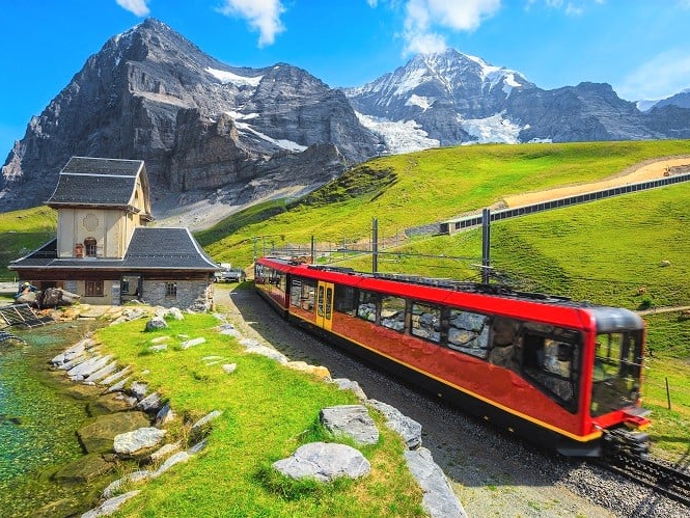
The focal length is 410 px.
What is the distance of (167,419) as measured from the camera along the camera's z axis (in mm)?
10860

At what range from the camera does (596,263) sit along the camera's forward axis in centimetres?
3218

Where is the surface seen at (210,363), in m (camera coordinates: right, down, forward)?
(-4.72, 3.67, 14.48)

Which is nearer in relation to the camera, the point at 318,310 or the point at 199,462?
the point at 199,462

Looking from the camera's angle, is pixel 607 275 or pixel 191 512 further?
pixel 607 275

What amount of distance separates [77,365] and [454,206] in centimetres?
6321

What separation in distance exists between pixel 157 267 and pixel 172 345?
1790cm

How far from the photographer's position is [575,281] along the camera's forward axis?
30019 mm

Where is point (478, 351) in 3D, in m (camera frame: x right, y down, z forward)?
(3.69, 2.55, 11.40)

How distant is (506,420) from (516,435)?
71 centimetres

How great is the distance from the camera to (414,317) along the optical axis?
1417 cm

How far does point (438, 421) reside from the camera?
39.2ft

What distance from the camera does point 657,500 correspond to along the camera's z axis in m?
8.35

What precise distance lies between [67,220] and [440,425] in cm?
3439

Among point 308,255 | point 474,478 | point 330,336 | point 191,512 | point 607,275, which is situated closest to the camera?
point 191,512

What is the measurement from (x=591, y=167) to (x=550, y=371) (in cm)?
7863

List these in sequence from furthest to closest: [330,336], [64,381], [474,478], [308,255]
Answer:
1. [308,255]
2. [330,336]
3. [64,381]
4. [474,478]

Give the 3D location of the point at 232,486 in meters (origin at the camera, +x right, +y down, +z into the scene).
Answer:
(-1.85, 3.75, 6.81)

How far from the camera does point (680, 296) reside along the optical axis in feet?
82.5

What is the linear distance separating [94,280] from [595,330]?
116ft

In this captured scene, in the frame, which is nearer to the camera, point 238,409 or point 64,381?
point 238,409

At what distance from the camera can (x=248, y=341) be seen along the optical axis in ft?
60.0

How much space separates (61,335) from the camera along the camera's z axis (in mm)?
24167
